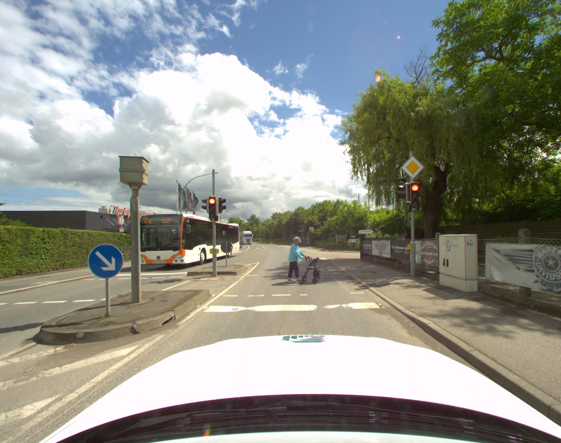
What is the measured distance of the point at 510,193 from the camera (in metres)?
16.5

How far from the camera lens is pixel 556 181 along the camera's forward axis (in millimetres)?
15558

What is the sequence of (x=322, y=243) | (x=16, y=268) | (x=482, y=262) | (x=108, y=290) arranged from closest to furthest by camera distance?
(x=482, y=262) < (x=108, y=290) < (x=16, y=268) < (x=322, y=243)

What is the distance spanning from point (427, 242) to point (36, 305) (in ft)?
36.3

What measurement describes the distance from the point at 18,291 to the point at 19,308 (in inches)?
132

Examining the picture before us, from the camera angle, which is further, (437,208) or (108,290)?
(437,208)

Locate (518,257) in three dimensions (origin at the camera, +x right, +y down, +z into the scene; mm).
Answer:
(4628, 687, 4659)

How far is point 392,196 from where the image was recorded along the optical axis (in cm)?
1879

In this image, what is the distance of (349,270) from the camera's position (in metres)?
10.9

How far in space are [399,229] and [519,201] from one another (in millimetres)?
18144

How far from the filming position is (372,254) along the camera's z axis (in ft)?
47.1

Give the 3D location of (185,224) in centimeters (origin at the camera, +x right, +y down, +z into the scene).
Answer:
(-496, 20, 1422)

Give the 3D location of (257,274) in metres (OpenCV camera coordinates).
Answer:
(-0.94, 2.21, 11.03)

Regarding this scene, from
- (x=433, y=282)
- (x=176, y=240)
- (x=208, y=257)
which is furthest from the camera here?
(x=208, y=257)

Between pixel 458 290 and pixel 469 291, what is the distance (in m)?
0.24

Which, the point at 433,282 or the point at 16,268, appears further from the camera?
the point at 16,268

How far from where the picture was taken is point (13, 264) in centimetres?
1111

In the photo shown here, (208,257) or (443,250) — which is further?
(208,257)

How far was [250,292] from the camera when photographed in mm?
7347

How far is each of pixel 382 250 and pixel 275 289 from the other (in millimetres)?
7392

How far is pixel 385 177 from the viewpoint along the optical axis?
1775 cm

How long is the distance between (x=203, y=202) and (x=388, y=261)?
8650mm

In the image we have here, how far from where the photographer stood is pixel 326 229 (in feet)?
134
